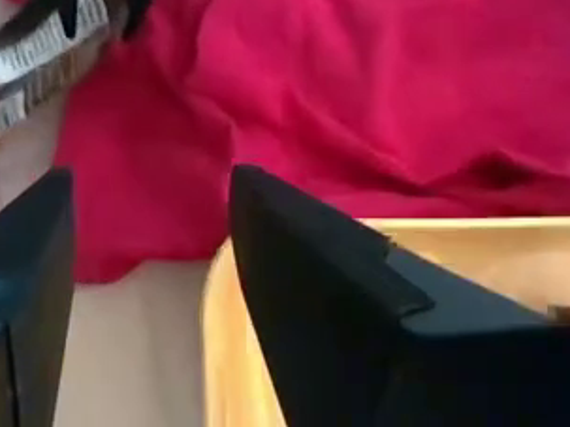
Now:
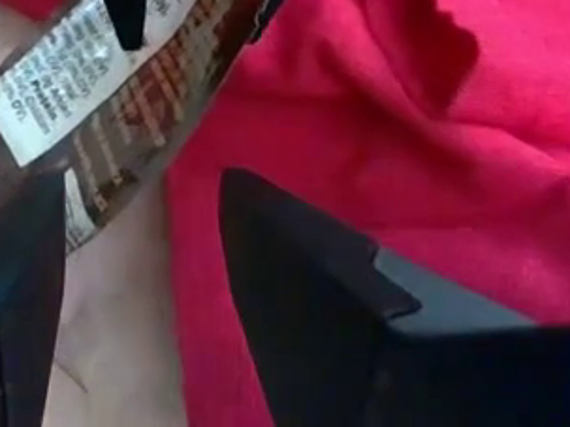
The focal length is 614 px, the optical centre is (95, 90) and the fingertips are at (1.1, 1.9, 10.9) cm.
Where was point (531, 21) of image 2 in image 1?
[252, 55]
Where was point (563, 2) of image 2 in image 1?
[272, 49]
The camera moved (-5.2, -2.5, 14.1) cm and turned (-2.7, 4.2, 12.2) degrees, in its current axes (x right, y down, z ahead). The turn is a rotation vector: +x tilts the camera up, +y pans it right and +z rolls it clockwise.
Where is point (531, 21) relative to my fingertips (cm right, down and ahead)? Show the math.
Match in image 1: (252, 55)
Lens distortion: small
With the camera's turn undone = (252, 55) rotated by (2.7, -4.2, -12.2) degrees = (192, -1)
Parallax in x = 192 - 531 = -339 px
Pixels from centre = 192 - 95 = 97 px
Depth = (focal length * move right - pixels from centre * move ahead) / parallax = (614 * (-5.2) - 97 * 14.1) / (-339) = (-3192.8 - 1367.7) / (-339) = -4560.5 / (-339) = 13.5 cm
Right of the camera = (x - centre x) * depth / focal length = (531 - 95) * 13.5 / 614 = 9.6 cm
Down from the camera = (y - centre y) * depth / focal length = (21 - 90) * 13.5 / 614 = -1.5 cm
Offset = (right, down, depth) - fingertips = (9.6, -1.5, 13.5) - (1.1, 1.9, 10.9) = (8.5, -3.4, 2.6) cm
If I closed now, would that point be between the fingertips? no
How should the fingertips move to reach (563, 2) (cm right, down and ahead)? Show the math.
Match in image 1: (272, 49)
Lens distortion: small
With the camera's turn undone = (272, 49) rotated by (2.7, -4.2, -12.2) degrees = (210, -10)
Parallax in x = 210 - 563 = -353 px
Pixels from centre = 210 - 95 = 115 px
Depth = (focal length * move right - pixels from centre * move ahead) / parallax = (614 * (-5.2) - 115 * 14.1) / (-353) = (-3192.8 - 1621.5) / (-353) = -4814.3 / (-353) = 13.6 cm
Right of the camera = (x - centre x) * depth / focal length = (563 - 95) * 13.6 / 614 = 10.4 cm
Down from the camera = (y - centre y) * depth / focal length = (2 - 90) * 13.6 / 614 = -1.9 cm
Offset = (right, down, depth) - fingertips = (10.4, -1.9, 13.6) - (1.1, 1.9, 10.9) = (9.3, -3.8, 2.7) cm
If I closed now, would that point be between the fingertips? no
